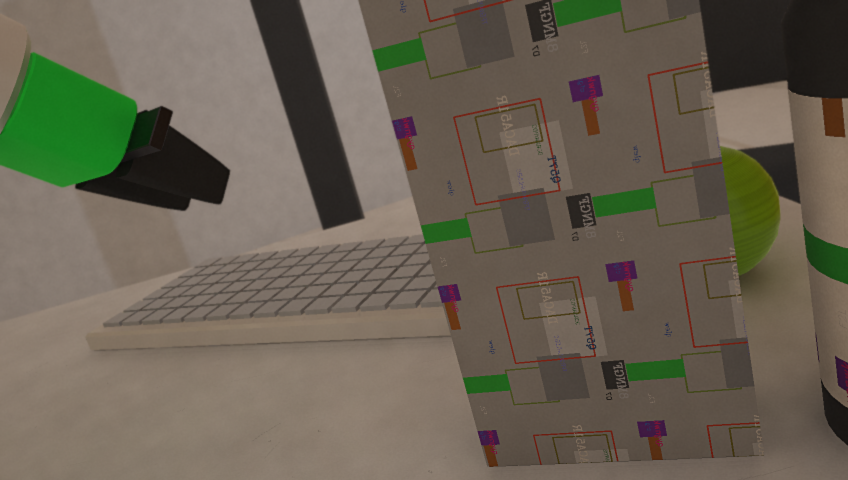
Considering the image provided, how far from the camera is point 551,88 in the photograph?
0.701ft

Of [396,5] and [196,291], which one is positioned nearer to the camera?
[396,5]

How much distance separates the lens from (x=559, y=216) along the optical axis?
227mm

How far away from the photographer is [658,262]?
0.733 feet

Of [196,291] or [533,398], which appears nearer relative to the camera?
[533,398]

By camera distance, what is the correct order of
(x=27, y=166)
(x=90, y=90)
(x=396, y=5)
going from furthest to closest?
(x=27, y=166)
(x=90, y=90)
(x=396, y=5)

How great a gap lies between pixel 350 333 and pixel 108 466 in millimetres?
135

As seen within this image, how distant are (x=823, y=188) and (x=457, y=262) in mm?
109

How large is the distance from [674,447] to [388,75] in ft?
0.501

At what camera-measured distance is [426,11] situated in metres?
0.216

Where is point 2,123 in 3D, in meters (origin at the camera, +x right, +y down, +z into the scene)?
(-0.161, -0.044, 0.282)

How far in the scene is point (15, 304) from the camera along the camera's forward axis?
3.529 meters

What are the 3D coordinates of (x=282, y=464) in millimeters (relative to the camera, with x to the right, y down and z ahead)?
(-59, 94, 308)

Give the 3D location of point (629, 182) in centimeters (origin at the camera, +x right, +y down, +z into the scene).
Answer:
(6.0, -1.7, 21.7)

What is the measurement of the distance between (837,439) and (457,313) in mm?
128

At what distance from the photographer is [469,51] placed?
21.6 centimetres

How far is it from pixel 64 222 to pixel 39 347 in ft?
10.808

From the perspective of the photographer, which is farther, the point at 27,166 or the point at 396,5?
the point at 27,166

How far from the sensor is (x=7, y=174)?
339.9 cm

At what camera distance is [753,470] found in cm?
23.3

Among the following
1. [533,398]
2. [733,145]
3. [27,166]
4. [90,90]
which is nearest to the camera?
[533,398]

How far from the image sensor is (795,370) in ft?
0.908

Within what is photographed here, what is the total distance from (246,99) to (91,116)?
11.418 feet
